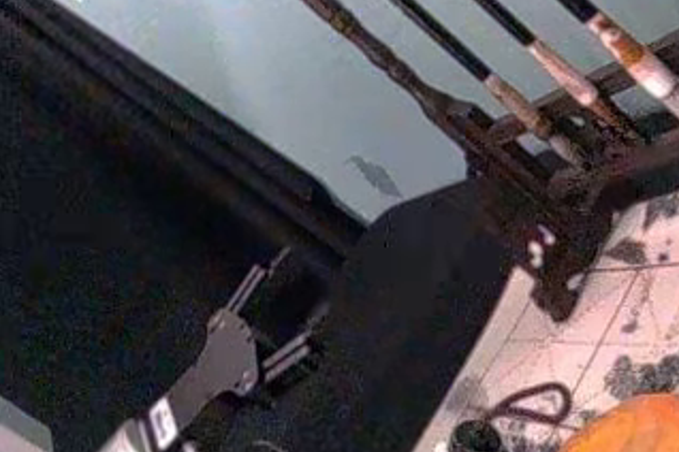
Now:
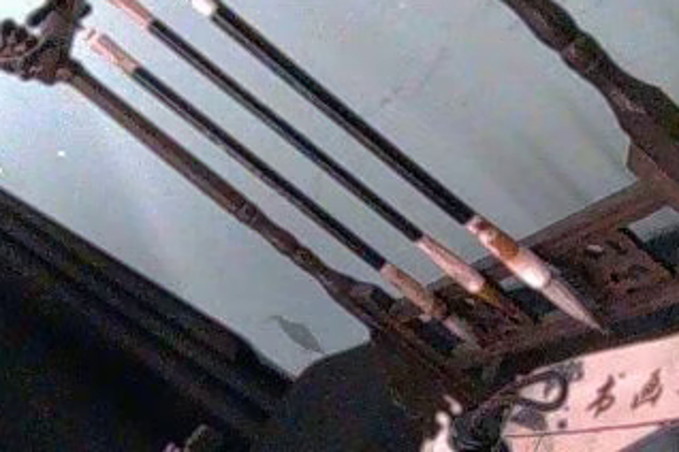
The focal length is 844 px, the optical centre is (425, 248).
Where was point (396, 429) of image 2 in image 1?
[477, 266]
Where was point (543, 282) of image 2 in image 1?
[665, 92]
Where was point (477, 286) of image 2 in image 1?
[590, 98]
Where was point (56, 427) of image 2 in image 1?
[137, 258]
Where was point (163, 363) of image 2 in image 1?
[239, 201]
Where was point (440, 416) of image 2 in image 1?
[533, 246]
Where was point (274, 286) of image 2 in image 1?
[353, 124]
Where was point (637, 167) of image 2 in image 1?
out of view
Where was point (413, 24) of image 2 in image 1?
out of view
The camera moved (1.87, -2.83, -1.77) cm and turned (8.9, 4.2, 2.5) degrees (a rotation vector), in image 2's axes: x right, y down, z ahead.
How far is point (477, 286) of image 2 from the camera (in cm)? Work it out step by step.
Same point in image 1: (590, 98)
Lens distortion: small
Corrected for the turn = (590, 98) rotated by (-8.9, -4.2, -2.5) degrees = (521, 226)
Parallax in y = 226 - 286 = -60 px
Pixels from centre = 226 - 248 = -22 px
Depth = (focal length × move down - pixels from centre × move ahead) / parallax = (844 × (-2.83) - (-22) × (-1.77)) / (-60) = (-2388.52 - 38.94) / (-60) = -2427.46 / (-60) = 40.5 cm
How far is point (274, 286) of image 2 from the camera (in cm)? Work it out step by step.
Same point in image 1: (353, 124)
Lens distortion: small
Corrected for the turn = (353, 124) rotated by (-8.9, -4.2, -2.5) degrees = (289, 260)
Parallax in y = 260 - 286 = -26 px
Pixels from centre = 260 - 248 = 12 px
Depth = (focal length × move down - pixels from centre × move ahead) / parallax = (844 × (-2.83) - 12 × (-1.77)) / (-26) = (-2388.52 - (-21.24)) / (-26) = -2367.28 / (-26) = 91.0 cm
